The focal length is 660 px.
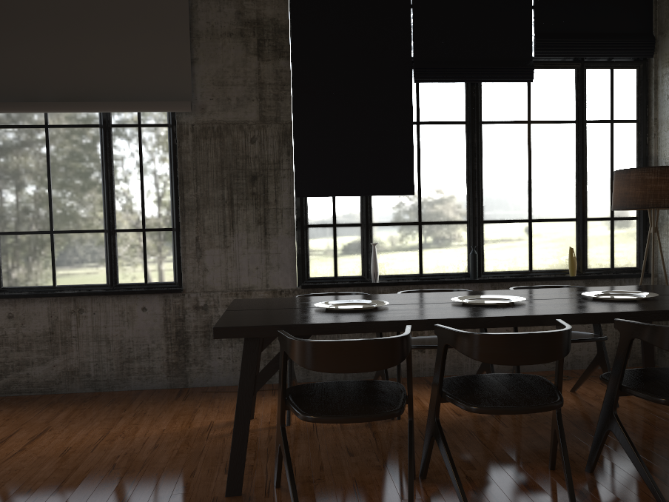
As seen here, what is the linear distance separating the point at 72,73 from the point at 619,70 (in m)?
5.58

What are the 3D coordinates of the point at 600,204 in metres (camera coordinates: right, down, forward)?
(2.85, -0.50, 6.99)

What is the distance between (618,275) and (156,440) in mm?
4893

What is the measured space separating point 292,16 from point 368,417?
15.0ft

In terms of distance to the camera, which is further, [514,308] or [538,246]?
[538,246]

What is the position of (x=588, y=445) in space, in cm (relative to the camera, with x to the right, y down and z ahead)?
(178, 136, 452)

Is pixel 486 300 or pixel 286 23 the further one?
pixel 286 23

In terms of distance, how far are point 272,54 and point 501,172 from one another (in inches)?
104

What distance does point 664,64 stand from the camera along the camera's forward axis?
675 cm

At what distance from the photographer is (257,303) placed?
4997 mm

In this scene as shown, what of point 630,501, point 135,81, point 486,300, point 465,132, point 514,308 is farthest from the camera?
point 465,132

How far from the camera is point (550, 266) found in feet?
22.9

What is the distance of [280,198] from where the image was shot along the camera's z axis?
6.62 metres

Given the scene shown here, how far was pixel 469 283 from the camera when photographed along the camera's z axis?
22.1 feet

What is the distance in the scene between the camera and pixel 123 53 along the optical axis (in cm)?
643

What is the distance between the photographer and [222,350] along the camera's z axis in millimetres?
6622

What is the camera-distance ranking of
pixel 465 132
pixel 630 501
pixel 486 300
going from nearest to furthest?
pixel 630 501 → pixel 486 300 → pixel 465 132

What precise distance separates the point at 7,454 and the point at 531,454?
12.1 ft

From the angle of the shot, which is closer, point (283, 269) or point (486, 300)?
point (486, 300)

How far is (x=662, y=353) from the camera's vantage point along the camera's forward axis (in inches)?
271

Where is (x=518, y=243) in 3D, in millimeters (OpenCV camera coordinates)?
(1954, -74, 6932)

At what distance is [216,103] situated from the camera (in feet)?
21.5

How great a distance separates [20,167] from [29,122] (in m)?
0.45
